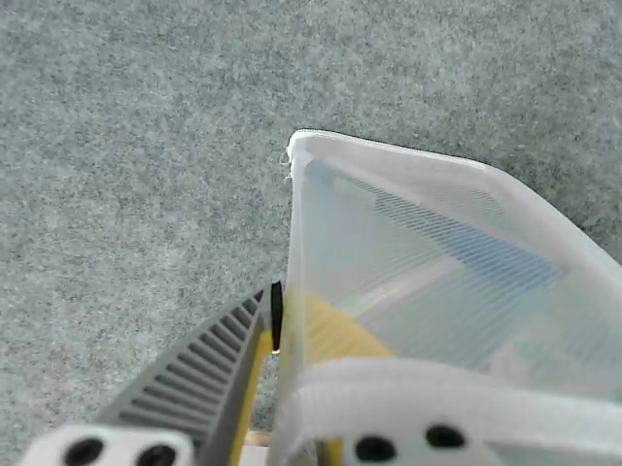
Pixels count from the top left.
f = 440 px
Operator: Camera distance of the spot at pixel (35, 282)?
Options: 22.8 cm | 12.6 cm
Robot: 22.8 cm
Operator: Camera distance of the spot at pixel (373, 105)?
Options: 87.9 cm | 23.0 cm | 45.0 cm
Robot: 23.0 cm
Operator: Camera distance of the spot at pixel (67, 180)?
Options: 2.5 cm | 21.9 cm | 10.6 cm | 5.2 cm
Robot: 21.9 cm
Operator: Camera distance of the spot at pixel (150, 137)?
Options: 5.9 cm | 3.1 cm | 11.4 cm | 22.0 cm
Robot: 22.0 cm
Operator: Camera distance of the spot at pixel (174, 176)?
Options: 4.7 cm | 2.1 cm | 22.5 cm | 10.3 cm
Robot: 22.5 cm
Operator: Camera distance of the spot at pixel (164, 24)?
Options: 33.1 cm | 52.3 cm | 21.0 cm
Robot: 21.0 cm
